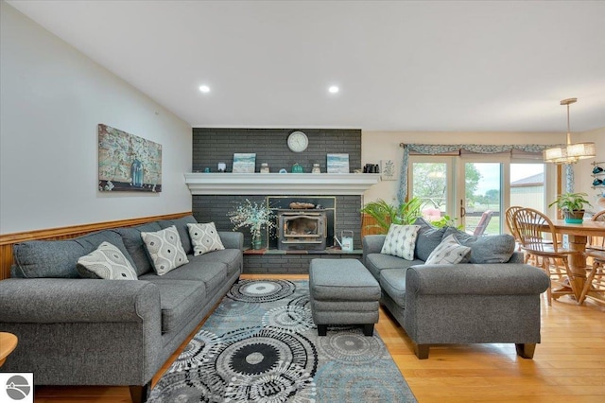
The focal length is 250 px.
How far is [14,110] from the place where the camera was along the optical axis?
65.5 inches

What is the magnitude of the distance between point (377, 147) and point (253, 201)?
2429mm

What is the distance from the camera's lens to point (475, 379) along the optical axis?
5.47 feet

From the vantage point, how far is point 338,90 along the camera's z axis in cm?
287

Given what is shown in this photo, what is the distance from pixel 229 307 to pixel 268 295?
1.64ft

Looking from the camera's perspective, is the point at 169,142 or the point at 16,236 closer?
the point at 16,236

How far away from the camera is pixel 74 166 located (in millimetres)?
2098

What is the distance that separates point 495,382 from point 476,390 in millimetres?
175

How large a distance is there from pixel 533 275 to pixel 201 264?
277 centimetres

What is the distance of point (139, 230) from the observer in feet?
8.34

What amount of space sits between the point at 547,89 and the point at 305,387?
3850 mm

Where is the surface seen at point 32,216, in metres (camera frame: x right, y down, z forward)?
(-1.89, 0.10, 1.77)

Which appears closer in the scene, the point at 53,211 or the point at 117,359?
the point at 117,359

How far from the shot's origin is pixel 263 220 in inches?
167

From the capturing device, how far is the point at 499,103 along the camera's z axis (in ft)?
10.6

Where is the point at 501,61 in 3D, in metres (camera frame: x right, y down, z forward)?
(1.78, -1.25, 2.26)

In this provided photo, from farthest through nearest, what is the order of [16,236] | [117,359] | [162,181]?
[162,181] → [16,236] → [117,359]

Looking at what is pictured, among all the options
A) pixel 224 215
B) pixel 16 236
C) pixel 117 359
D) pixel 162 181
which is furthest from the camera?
pixel 224 215

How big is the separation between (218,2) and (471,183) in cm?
483

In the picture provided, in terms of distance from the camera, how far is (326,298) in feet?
6.85

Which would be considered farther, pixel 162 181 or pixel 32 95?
pixel 162 181

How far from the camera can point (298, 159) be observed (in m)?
4.41

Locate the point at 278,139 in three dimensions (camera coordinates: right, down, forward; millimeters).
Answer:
(-420, -1078, 4402)
